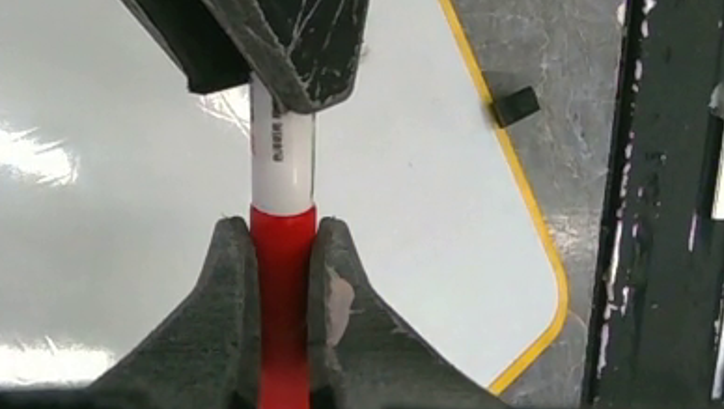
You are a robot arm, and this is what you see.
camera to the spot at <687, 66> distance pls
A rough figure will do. I'd say 41 centimetres.
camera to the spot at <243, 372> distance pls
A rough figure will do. I'd say 9 centimetres.
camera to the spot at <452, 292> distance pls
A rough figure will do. I'd say 35 centimetres.
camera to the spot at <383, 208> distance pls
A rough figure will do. I'd say 33 centimetres.
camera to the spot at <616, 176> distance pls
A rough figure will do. I'd say 43 centimetres.
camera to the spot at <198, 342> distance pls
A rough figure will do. I'd say 9 centimetres.
